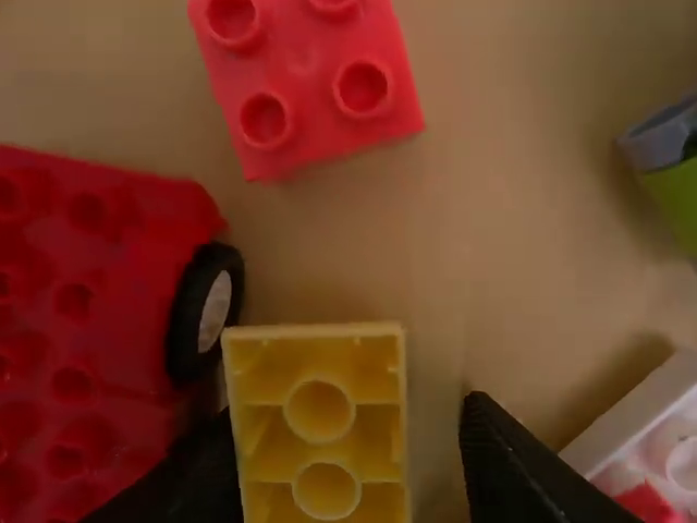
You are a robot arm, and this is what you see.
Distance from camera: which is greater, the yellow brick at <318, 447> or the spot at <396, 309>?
The spot at <396, 309>.
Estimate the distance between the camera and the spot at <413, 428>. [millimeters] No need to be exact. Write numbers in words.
One hundred three millimetres.
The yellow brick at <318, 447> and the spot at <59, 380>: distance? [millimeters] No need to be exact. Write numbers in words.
Fifty-one millimetres.
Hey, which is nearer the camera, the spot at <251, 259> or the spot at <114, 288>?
The spot at <114, 288>.
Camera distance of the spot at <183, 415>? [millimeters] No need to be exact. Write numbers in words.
Eighty-five millimetres.
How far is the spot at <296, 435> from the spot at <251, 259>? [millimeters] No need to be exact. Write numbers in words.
Forty-two millimetres.
